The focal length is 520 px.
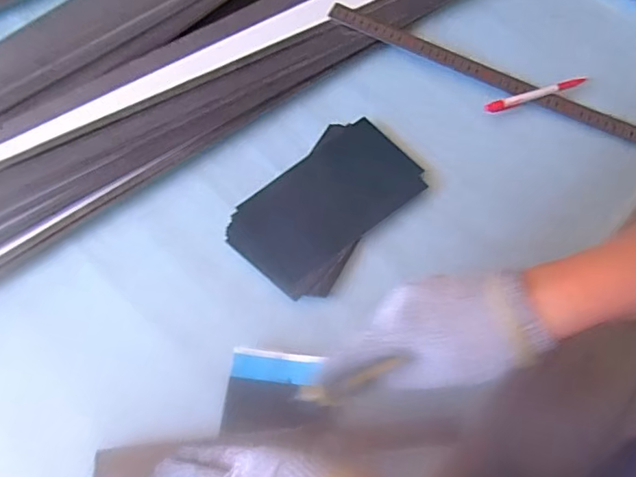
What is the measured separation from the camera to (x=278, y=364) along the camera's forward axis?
0.45 meters

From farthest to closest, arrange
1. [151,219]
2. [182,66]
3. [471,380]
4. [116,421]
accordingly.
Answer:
1. [182,66]
2. [151,219]
3. [116,421]
4. [471,380]

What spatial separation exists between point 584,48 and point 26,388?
2.461ft

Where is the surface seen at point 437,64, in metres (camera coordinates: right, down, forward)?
(0.140, -0.203, 0.603)

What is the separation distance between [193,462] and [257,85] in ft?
1.28

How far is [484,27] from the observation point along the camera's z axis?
66.9 cm

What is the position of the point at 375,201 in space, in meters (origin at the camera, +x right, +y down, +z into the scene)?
(0.059, -0.038, 0.529)

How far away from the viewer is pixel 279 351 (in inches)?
18.13

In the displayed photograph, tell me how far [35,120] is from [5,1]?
22.7 centimetres

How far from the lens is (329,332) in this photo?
0.47 meters

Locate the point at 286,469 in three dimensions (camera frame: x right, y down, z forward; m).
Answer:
(-0.021, 0.155, 0.350)

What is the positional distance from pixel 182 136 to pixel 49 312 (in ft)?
0.71

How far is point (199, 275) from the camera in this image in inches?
19.89

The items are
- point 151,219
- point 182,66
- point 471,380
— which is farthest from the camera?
point 182,66

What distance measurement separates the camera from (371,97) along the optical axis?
0.59 m

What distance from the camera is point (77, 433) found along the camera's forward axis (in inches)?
17.83

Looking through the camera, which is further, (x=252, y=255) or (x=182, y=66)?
(x=182, y=66)

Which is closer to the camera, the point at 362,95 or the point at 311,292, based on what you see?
the point at 311,292

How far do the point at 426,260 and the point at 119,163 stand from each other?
32.7 cm

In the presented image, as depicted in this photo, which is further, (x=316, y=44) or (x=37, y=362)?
(x=316, y=44)

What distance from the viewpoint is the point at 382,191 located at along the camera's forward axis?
1.753ft

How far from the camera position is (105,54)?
59.8cm

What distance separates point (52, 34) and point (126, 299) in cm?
32.8
